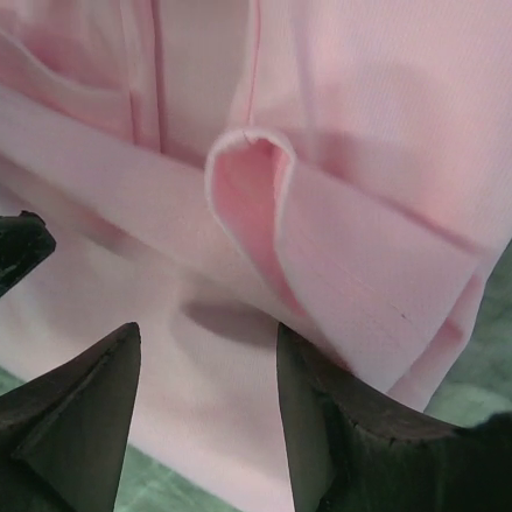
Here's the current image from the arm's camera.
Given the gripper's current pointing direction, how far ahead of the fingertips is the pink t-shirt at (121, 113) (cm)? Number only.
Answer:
6.0
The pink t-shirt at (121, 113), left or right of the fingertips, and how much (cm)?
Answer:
left by 2.9
